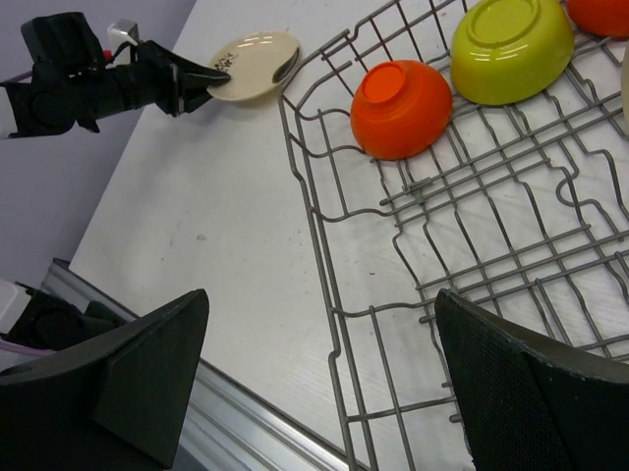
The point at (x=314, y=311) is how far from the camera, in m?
Somewhere near 0.42 metres.
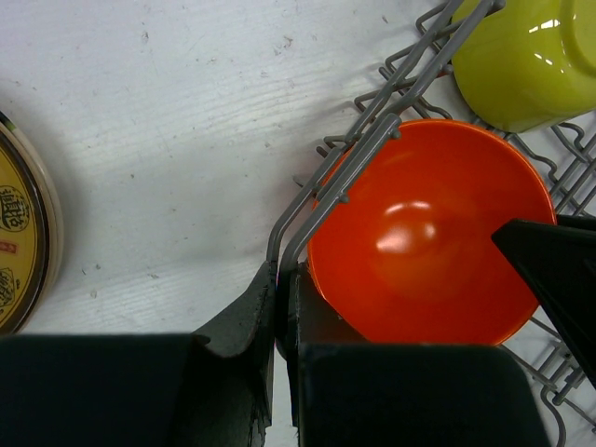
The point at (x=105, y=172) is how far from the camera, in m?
Somewhere near 0.19 metres.
